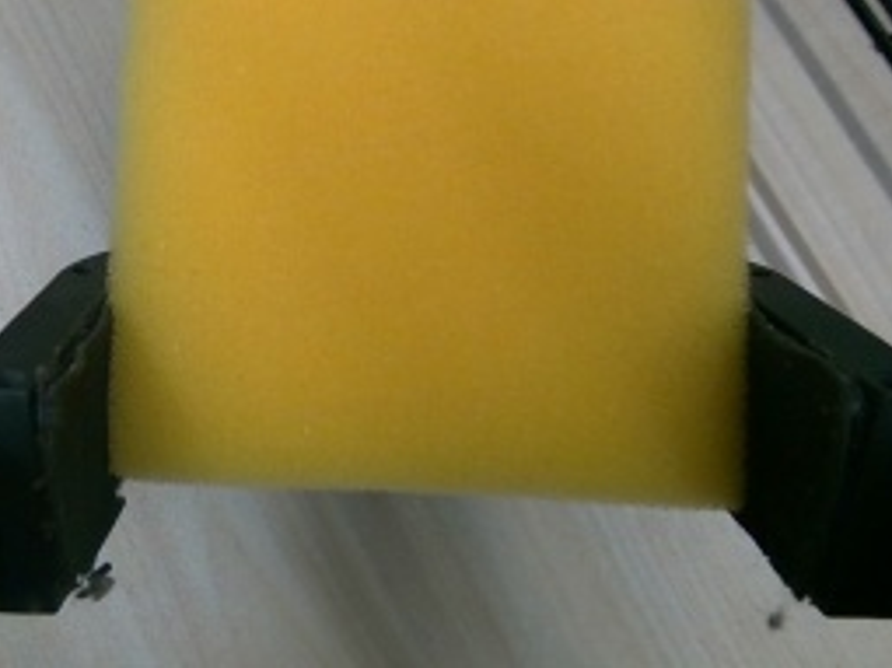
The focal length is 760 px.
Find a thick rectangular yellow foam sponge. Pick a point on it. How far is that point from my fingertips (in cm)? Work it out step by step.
Where the fingertips would meet: at (405, 292), depth ≈ 11.2 cm
Thick rectangular yellow foam sponge: at (432, 299), depth ≈ 7.6 cm
Forward = object depth - fingertip depth = 7.6 - 11.2 = -3.6 cm
Right of the fingertips ≈ 0.0 cm
Down from the fingertips ≈ -0.1 cm
Total distance = √(forward² + right² + down²) = √((-3.6)² + 0.0² + (-0.1)²) = 3.6 cm
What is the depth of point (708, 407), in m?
0.076
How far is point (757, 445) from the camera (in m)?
0.077
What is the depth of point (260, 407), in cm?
7.7
